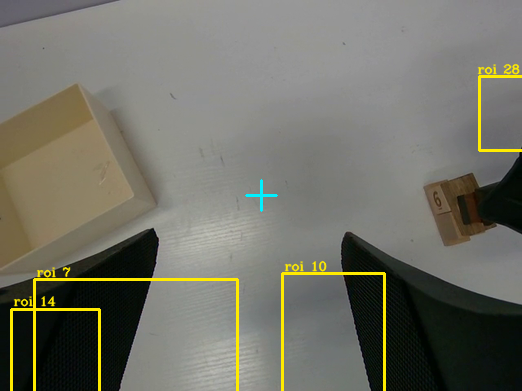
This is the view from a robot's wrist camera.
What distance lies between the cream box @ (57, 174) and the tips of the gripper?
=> Looks like 361 mm.
